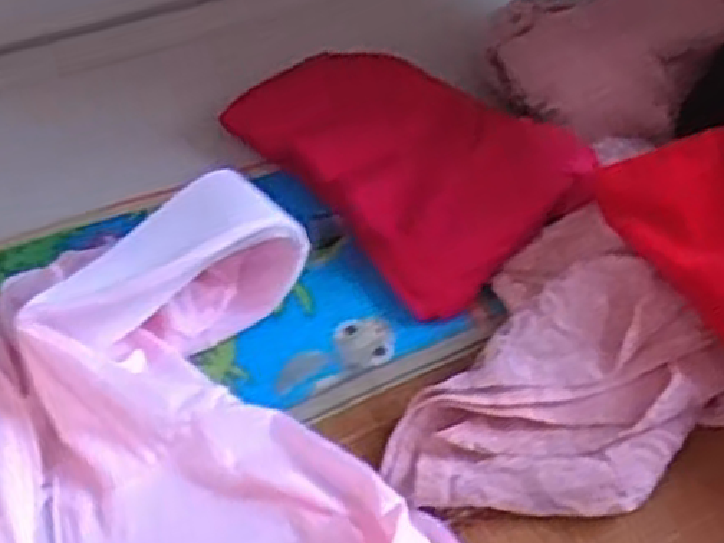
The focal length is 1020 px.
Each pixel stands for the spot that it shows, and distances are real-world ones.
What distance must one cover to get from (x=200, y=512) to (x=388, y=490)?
0.10m

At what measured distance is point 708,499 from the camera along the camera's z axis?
55.6cm

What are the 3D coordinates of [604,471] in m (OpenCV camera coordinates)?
(0.131, 0.109, 0.548)

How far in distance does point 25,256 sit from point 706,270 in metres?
0.43

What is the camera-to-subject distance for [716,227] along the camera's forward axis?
0.58m

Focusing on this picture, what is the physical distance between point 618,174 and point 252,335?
24.7 cm

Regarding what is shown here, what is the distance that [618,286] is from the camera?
597 millimetres

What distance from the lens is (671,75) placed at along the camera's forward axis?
708 mm

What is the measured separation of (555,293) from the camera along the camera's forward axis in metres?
0.60

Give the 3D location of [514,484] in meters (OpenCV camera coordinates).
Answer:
(0.082, 0.114, 0.543)

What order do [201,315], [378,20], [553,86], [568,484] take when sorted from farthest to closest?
[378,20] → [553,86] → [201,315] → [568,484]

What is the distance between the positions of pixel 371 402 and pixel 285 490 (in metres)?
0.08

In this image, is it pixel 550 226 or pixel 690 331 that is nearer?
pixel 690 331

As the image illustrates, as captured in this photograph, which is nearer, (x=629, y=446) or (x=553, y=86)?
(x=629, y=446)

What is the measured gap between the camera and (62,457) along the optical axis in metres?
0.57

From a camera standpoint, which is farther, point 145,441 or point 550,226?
point 550,226

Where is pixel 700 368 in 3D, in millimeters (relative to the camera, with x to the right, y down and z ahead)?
(195, 56, 581)

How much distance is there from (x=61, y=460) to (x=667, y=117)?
0.44m

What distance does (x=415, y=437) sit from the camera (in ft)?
1.86

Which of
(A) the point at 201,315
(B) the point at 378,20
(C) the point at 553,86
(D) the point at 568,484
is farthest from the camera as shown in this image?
(B) the point at 378,20

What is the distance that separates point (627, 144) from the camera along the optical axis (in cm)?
67.6

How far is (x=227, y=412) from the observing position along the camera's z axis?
1.886 feet
